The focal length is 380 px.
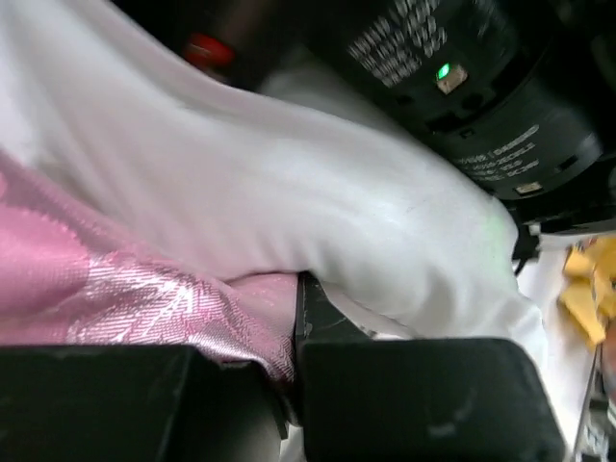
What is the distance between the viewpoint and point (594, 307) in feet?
2.56

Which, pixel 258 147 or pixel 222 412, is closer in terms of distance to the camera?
pixel 222 412

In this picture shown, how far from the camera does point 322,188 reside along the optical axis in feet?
0.42

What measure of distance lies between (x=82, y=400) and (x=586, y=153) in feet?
0.49

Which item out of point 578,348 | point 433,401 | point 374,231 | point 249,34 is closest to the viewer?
point 433,401

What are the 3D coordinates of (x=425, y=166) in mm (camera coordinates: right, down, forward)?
(42, -24, 137)

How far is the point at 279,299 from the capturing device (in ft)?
0.36

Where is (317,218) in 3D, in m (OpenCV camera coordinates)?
(0.002, -0.005, 0.128)

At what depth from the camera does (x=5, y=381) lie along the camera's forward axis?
0.03 metres

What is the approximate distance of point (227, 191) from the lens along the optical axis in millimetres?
120

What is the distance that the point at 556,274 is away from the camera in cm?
79.0

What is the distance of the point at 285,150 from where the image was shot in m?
0.12

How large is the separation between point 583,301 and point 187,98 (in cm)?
92.4

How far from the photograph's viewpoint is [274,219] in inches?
4.88

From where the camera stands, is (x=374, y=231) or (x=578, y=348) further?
(x=578, y=348)

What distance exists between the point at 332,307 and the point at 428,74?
68mm

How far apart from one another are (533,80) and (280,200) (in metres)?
0.08
